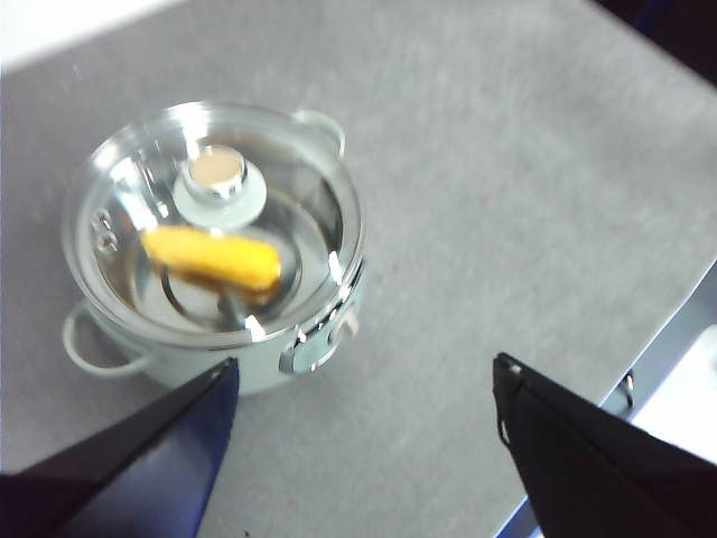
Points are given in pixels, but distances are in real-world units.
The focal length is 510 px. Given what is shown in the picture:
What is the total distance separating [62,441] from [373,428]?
0.284m

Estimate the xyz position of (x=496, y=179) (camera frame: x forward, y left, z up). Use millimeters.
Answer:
(667, -170, 118)

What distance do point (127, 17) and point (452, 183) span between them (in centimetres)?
51.7

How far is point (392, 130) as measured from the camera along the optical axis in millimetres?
688

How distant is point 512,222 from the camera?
0.637 metres

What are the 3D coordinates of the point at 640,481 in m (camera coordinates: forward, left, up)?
(0.076, -0.041, -0.031)

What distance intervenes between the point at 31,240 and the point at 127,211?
0.175 metres

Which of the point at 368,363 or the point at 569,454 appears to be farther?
the point at 368,363

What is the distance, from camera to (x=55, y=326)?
509 mm

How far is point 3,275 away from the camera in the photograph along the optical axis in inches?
20.76

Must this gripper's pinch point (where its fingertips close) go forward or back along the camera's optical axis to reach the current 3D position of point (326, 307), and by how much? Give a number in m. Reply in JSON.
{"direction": "forward", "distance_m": 0.280}

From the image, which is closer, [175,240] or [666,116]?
[175,240]

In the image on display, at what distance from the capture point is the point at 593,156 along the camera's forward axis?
70.7 centimetres

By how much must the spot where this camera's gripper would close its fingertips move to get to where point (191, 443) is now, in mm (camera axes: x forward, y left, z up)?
(-30, 35, -8)

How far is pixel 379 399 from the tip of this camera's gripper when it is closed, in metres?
0.393

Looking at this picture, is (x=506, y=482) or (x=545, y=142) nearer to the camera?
(x=506, y=482)

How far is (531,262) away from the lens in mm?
611

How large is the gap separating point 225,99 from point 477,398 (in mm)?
492

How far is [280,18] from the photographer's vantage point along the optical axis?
2.509 feet

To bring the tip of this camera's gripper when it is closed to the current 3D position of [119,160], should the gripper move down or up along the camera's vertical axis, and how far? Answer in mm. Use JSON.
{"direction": "up", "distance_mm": 122}

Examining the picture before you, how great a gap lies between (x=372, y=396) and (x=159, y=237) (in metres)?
0.258

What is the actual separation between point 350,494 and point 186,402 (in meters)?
0.405

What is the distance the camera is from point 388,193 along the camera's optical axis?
2.089 feet

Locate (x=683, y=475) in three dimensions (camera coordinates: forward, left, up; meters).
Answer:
(0.069, -0.043, -0.028)

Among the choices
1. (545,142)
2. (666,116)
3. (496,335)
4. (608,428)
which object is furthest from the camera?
(666,116)

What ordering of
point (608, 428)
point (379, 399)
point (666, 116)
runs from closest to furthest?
point (608, 428) < point (379, 399) < point (666, 116)

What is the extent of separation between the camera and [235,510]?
0.450 meters
